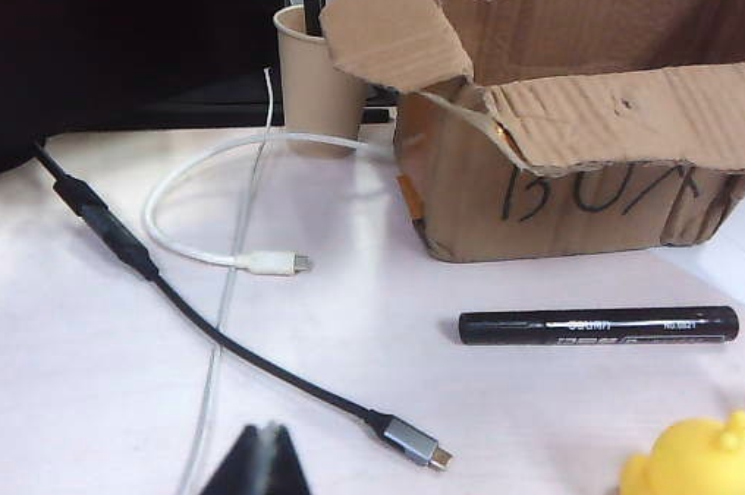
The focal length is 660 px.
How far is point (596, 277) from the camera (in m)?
0.378
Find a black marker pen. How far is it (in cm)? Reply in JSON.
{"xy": [599, 325], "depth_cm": 32.4}
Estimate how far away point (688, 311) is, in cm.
33.2
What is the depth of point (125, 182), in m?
0.431
